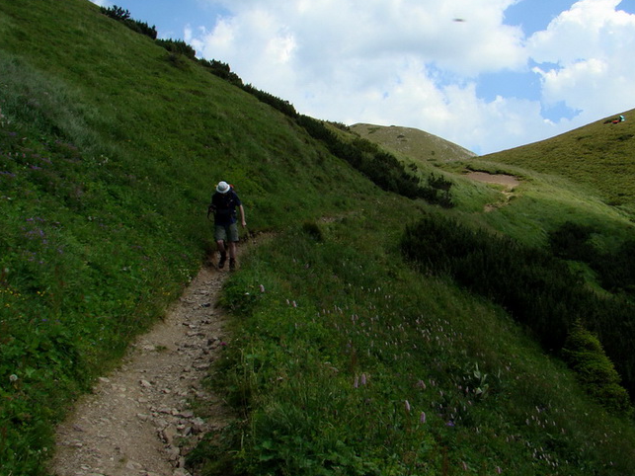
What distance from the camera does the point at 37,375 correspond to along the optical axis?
532cm

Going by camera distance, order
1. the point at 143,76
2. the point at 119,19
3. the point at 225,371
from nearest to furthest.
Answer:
the point at 225,371 → the point at 143,76 → the point at 119,19

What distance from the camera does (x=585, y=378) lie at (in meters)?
11.3

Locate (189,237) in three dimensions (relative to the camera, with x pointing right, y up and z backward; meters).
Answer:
(-3.96, 0.07, -13.00)

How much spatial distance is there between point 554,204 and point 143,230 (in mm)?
39821

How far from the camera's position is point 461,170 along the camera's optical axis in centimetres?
5309

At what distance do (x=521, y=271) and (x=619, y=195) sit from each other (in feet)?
160

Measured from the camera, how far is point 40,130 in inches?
482

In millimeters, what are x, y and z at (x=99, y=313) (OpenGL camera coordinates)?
(-3712, -1258, -7332)

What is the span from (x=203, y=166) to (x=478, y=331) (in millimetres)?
12892

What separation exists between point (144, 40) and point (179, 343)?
100 feet

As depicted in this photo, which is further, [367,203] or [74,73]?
[367,203]

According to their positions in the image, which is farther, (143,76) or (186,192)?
(143,76)

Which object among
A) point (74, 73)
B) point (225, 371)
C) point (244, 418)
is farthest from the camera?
point (74, 73)

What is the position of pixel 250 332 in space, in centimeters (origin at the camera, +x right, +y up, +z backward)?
(-119, -166, -757)

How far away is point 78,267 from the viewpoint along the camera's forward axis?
7.84 m

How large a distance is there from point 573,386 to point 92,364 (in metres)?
11.1

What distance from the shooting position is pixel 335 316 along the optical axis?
9290mm

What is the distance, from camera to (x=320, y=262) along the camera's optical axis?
42.6 ft

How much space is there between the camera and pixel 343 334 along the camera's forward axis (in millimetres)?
8547

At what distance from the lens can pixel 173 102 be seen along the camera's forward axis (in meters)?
21.8

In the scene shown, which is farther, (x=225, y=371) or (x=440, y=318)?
(x=440, y=318)

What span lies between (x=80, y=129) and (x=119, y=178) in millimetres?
2389
